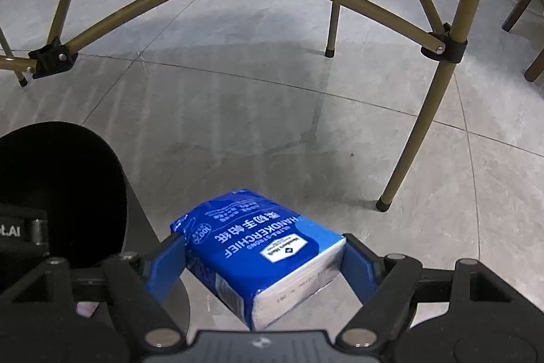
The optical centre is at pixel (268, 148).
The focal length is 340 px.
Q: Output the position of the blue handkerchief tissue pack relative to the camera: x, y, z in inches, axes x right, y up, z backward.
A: -0.1, -1.3, -4.8
